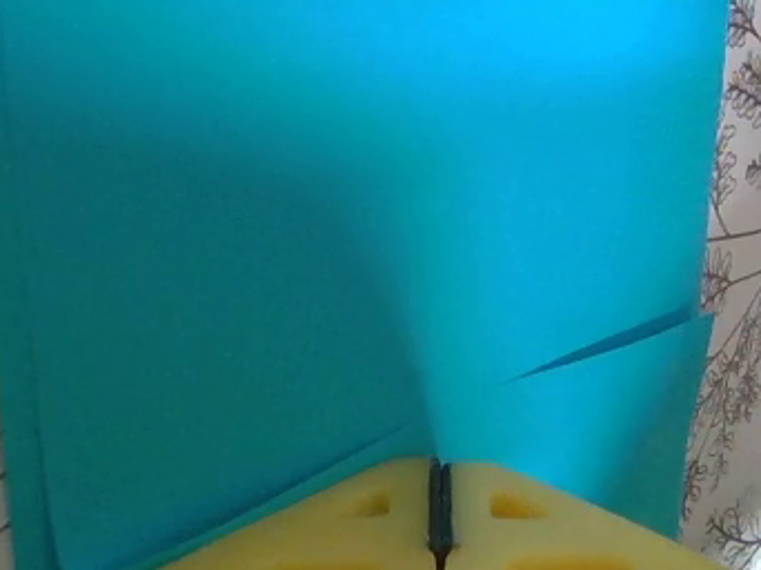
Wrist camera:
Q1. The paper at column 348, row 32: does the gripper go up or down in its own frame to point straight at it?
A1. up

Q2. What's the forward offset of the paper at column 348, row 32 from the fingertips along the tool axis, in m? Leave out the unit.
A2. 0.007

